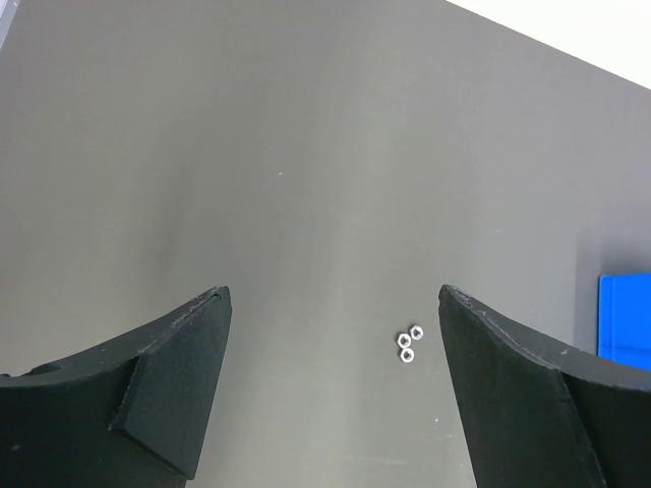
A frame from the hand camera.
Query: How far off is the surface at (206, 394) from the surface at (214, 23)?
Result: Approx. 38.1 centimetres
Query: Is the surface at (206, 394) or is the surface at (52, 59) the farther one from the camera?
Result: The surface at (52, 59)
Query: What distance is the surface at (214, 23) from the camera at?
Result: Approx. 38.7 centimetres
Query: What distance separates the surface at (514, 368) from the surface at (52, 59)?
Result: Approx. 42.2 centimetres
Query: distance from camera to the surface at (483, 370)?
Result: Approx. 10.3 centimetres
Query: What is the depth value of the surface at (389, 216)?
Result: Approx. 40.7 centimetres
